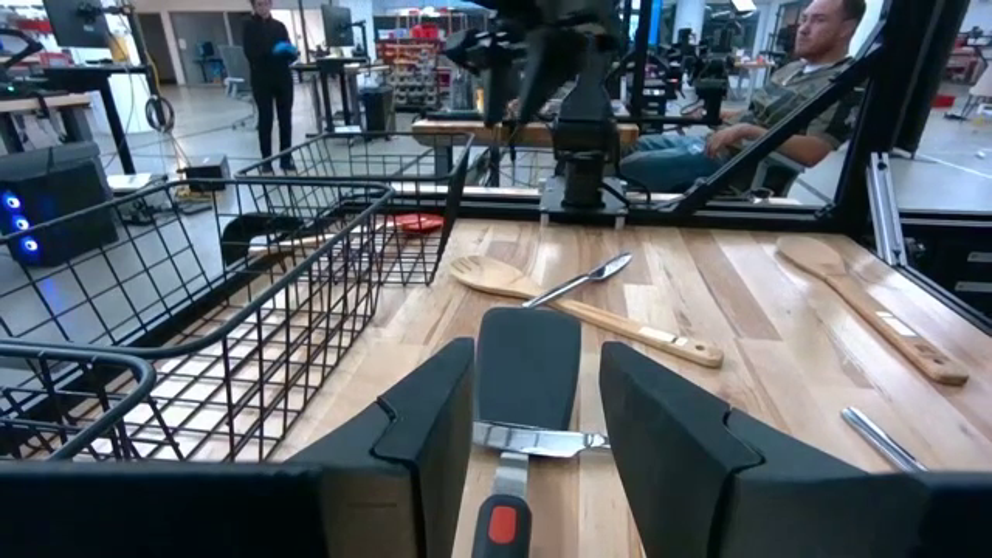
Q1. Which of the two gets the larger horizontal pixel coordinate, the silver metal knife seen at x=583, y=279 or the silver utensil seen at x=893, y=451?
A1. the silver utensil

Q2. Which side should I shove the wooden handle seen at x=698, y=351 from, right or left, so it slides out of the frame across the more distant side edge?
A2. right

Q3. Which side of the silver utensil seen at x=893, y=451, right or left in the camera view, faces away from the silver metal knife seen at x=583, y=279?
A3. right

Q4. In a coordinate system for this image where y increases upward, would the silver utensil seen at x=893, y=451 get a lower y value than the wooden handle seen at x=698, y=351?
A4. yes

